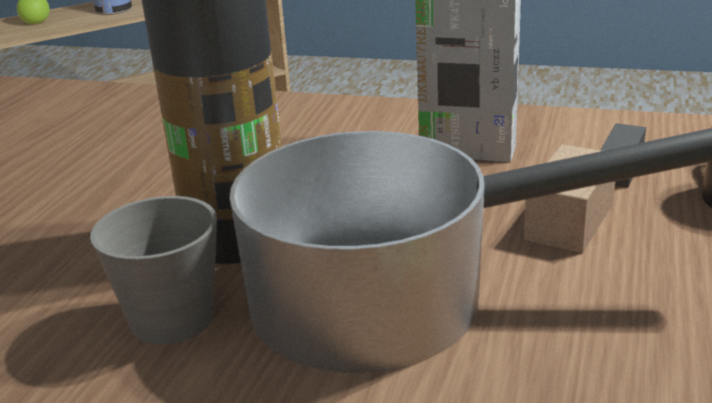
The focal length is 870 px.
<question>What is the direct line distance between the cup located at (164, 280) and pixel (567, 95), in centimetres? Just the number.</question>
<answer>225.8</answer>
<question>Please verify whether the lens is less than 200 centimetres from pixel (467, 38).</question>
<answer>yes</answer>
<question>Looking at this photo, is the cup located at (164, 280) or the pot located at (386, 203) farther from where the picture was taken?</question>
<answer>pot</answer>
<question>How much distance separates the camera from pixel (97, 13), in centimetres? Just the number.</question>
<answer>175.7</answer>
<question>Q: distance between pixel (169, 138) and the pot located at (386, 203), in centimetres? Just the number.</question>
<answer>17.4</answer>
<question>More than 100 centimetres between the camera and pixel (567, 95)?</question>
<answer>yes</answer>
